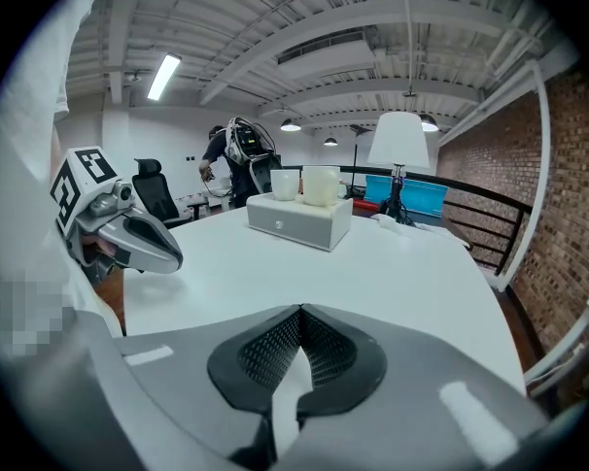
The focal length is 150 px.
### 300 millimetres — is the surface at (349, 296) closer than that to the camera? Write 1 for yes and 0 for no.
1

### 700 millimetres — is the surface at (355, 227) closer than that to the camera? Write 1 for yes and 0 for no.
1

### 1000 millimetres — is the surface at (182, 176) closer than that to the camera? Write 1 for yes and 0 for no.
0

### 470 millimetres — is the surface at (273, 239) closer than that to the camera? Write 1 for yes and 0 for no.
1

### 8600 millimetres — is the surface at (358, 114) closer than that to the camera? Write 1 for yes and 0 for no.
1

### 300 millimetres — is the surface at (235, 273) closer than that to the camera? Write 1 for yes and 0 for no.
1

